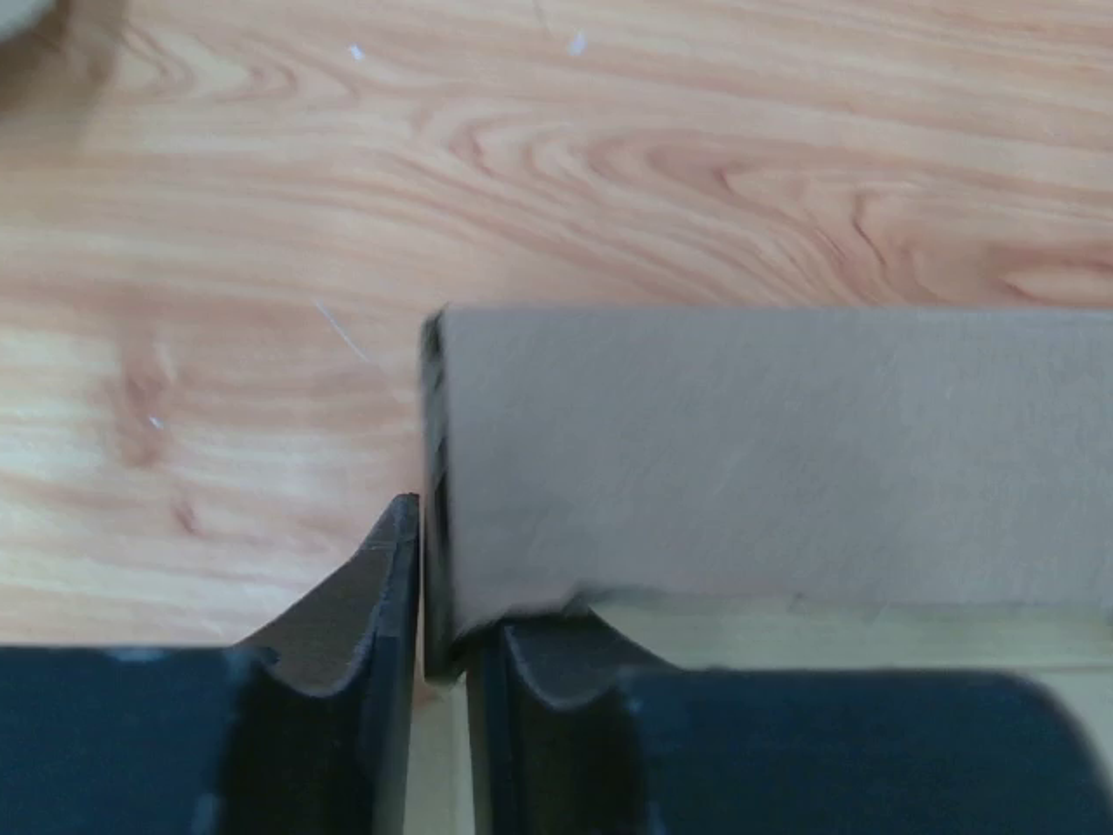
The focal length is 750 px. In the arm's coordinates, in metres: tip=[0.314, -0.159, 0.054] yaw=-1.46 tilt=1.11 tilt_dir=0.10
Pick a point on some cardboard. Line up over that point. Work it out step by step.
Cardboard: pixel (851, 456)
Spot straight below the gripper: (441, 512)
Error right in the picture ≈ 0.055 m
Error up in the picture ≈ 0.003 m
Picture right, in the arm's axes = (cos(yaw), sin(yaw)) = (cos(-1.46), sin(-1.46)) = (0.111, -0.994)
Picture up, in the arm's axes = (-sin(yaw), cos(yaw)) = (0.994, 0.111)
Move = error right × picture right + error up × picture up = 0.055 × (0.111, -0.994) + 0.003 × (0.994, 0.111) = (0.009, -0.054) m
New position = tip + move = (0.314, -0.159) + (0.009, -0.054) = (0.323, -0.213) m
Length of the move = √(0.009² + (-0.054)²) = 0.055 m
Lined up before the move (within 0.02 m)? 0.055 ≥ 0.02, so no
